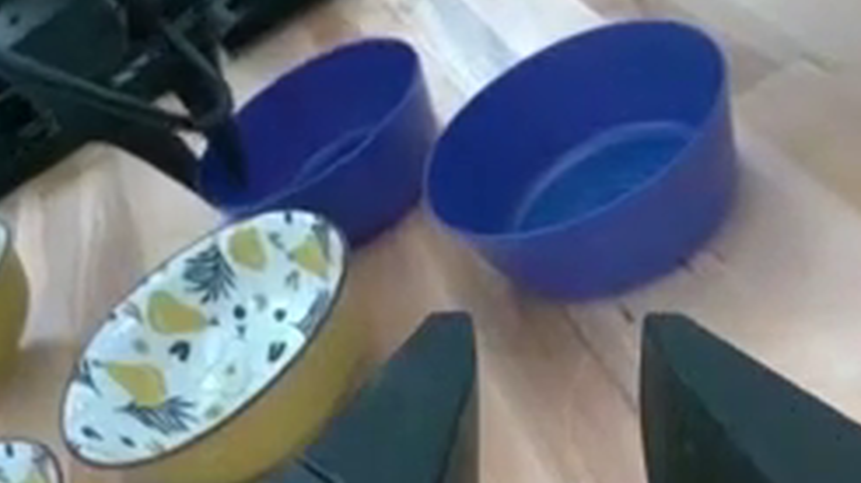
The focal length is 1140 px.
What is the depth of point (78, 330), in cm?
58.2
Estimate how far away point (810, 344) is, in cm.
34.6
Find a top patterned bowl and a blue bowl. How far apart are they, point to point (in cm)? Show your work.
Top patterned bowl: pixel (222, 355), depth ≈ 46.0 cm
Blue bowl: pixel (589, 162), depth ≈ 47.1 cm
Difference across the image ≈ 16.9 cm
Depth difference = 47.1 - 46.0 = 1.1 cm
Total distance = √(difference across the image² + depth difference²) = √(16.9² + 1.1²) = 16.9 cm
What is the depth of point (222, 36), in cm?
77.9
